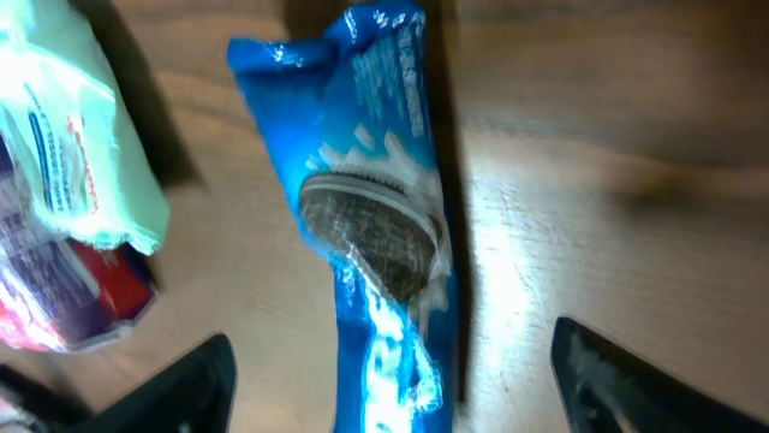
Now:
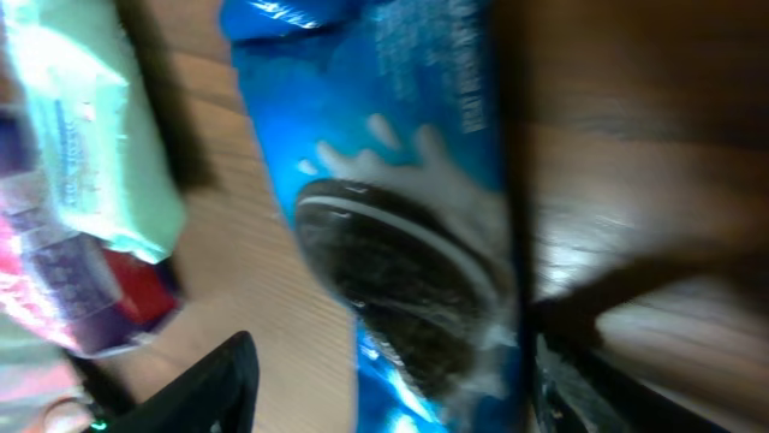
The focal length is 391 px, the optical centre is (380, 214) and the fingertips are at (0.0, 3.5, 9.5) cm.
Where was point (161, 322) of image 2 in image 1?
[141, 312]
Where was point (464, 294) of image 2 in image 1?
[418, 241]
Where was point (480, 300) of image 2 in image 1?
[428, 244]
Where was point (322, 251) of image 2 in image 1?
[321, 222]
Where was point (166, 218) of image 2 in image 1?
[159, 211]
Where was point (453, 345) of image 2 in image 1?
[412, 277]
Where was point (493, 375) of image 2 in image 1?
[439, 295]
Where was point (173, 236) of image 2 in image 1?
[165, 229]
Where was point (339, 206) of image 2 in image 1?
[334, 188]
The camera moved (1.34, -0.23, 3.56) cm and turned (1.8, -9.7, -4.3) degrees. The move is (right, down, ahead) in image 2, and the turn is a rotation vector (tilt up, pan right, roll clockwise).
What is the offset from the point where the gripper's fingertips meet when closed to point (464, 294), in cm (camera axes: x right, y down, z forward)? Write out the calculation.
In image 1: (418, 241)
Lens distortion: small
Corrected for the turn = (418, 241) rotated by (-1.8, 9.7, 4.3) degrees = (484, 260)
Disparity in y = 260 - 294 = -34 px
Pixels from centre = 260 - 214 = 46 px
Depth = (focal length * move down - pixels from centre * move ahead) / disparity = (391 * (-0.23) - 46 * 3.56) / (-34) = (-89.93 - 163.76) / (-34) = -253.69 / (-34) = 7.5 cm
Right of the camera = (x - centre x) * depth / focal length = (464 - 380) * 7.5 / 391 = 1.6 cm
Down from the camera = (y - centre y) * depth / focal length = (294 - 214) * 7.5 / 391 = 1.5 cm
From the fingertips = (right, down, depth) - fingertips = (1.6, 1.5, 7.5) - (0.0, 3.5, 9.5) = (1.6, -2.0, -2.0) cm
Would the fingertips close on that exact spot? no
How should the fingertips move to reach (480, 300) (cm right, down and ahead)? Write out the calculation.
In image 1: (428, 244)
Lens distortion: small
Corrected for the turn = (428, 244) rotated by (-1.8, 9.7, 4.3) degrees = (495, 264)
Disparity in y = 264 - 300 = -36 px
Pixels from centre = 264 - 214 = 50 px
Depth = (focal length * move down - pixels from centre * move ahead) / disparity = (391 * (-0.23) - 50 * 3.56) / (-36) = (-89.93 - 178) / (-36) = -267.93 / (-36) = 7.4 cm
Right of the camera = (x - centre x) * depth / focal length = (480 - 380) * 7.4 / 391 = 1.9 cm
Down from the camera = (y - centre y) * depth / focal length = (300 - 214) * 7.4 / 391 = 1.6 cm
From the fingertips = (right, down, depth) - fingertips = (1.9, 1.6, 7.4) - (0.0, 3.5, 9.5) = (1.9, -1.9, -2.1) cm
Would the fingertips close on that exact spot? no
